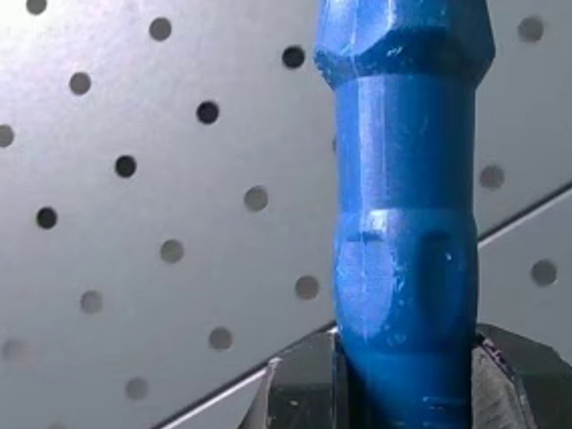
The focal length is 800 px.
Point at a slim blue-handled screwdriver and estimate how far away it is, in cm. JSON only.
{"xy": [405, 41], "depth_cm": 9.3}
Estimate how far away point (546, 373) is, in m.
0.08
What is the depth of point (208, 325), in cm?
22.2
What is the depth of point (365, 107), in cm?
9.6
